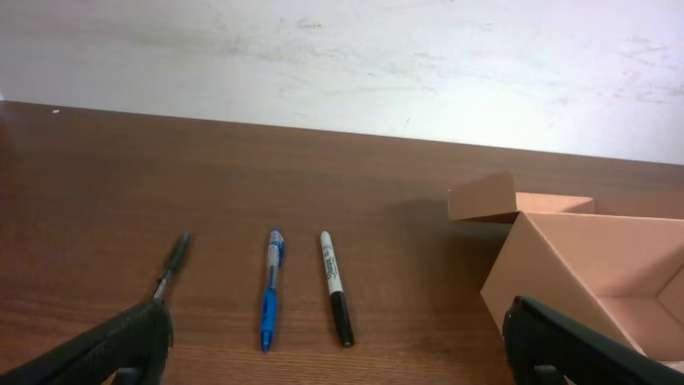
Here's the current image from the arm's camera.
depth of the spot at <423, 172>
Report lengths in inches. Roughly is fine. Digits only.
21
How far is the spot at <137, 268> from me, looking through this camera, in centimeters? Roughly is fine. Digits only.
32
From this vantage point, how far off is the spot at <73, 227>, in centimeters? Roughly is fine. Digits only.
35
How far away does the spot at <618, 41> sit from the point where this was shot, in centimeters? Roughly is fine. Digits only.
55
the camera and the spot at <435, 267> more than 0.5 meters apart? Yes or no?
no
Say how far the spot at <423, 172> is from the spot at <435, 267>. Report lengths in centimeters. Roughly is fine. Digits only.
21
